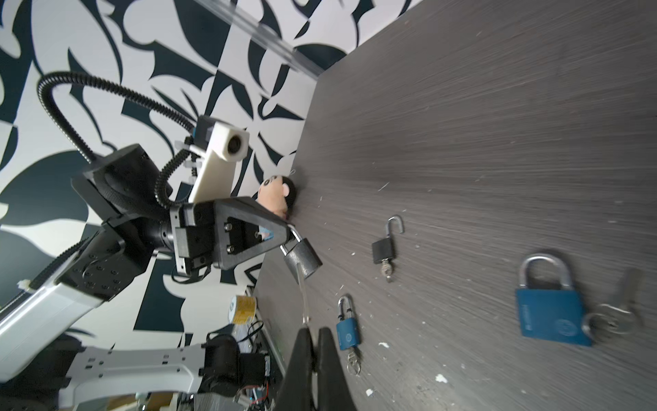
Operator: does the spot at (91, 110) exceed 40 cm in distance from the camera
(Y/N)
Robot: Y.
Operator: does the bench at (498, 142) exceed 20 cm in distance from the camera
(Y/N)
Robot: Y.
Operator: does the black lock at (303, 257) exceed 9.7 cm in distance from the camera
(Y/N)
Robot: Y.
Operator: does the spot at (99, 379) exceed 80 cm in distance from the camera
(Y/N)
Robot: N.
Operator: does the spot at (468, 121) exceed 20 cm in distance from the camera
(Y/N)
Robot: Y.
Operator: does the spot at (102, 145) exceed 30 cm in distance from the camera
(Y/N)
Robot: Y.
